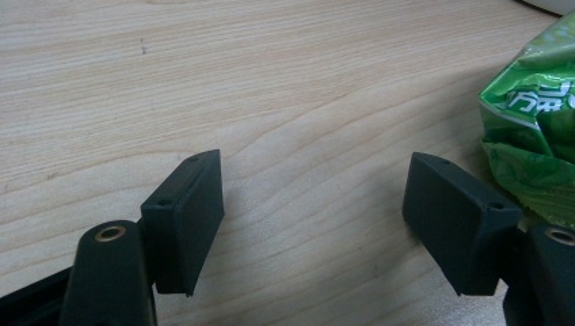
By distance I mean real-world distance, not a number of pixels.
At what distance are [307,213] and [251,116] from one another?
49 mm

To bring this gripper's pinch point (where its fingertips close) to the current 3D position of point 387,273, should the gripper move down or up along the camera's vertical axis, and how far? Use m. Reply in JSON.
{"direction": "down", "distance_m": 0.029}

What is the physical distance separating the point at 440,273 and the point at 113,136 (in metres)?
0.13

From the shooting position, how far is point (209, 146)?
119 millimetres

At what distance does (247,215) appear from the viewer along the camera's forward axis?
105 mm

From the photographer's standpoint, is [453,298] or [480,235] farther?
[453,298]

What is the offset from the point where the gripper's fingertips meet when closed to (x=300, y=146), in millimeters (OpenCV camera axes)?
(-4, -14, 6)

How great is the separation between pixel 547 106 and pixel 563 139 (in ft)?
0.04

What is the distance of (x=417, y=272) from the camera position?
9.6 centimetres

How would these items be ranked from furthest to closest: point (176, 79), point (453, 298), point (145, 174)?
1. point (176, 79)
2. point (145, 174)
3. point (453, 298)

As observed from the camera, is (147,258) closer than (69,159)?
Yes

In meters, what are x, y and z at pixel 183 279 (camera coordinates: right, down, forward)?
(-0.024, 0.027, 0.068)

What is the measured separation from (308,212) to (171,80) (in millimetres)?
88

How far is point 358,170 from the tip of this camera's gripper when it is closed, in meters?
0.02

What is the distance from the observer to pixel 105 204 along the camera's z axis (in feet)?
0.35

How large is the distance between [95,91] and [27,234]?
6.5 centimetres

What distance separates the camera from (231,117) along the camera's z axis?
12.6 centimetres

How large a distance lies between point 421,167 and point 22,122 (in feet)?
0.51

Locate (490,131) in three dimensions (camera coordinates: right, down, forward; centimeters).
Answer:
(6.6, -1.0, 9.5)

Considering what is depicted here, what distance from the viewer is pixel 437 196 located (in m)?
0.08

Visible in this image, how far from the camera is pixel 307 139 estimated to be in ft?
0.40

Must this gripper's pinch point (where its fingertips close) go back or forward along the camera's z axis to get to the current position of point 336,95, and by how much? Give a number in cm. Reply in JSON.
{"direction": "forward", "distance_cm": 1.8}

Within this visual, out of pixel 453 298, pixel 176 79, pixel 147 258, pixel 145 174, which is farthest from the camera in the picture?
pixel 176 79

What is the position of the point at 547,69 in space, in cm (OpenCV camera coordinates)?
(8.0, -2.9, 9.1)

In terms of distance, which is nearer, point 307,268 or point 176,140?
point 307,268

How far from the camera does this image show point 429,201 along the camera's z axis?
8.0 cm

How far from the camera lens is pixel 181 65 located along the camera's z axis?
0.458ft
